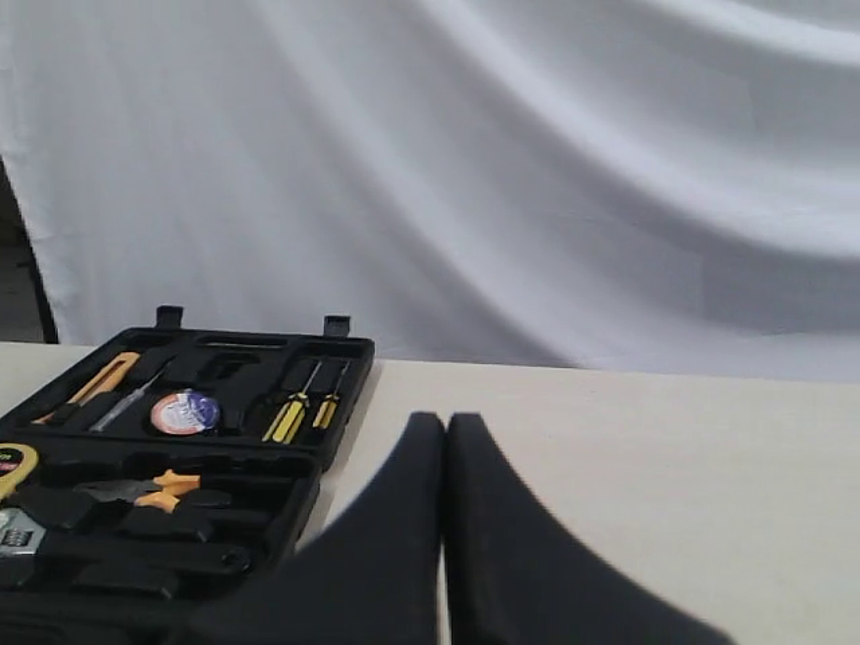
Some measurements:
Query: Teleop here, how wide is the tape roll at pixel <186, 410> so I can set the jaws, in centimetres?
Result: 5.3 cm
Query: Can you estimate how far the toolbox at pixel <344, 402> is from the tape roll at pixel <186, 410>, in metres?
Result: 0.131 m
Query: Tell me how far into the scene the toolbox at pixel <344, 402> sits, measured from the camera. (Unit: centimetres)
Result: 58.9 cm
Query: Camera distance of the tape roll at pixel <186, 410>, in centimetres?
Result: 54.8 cm
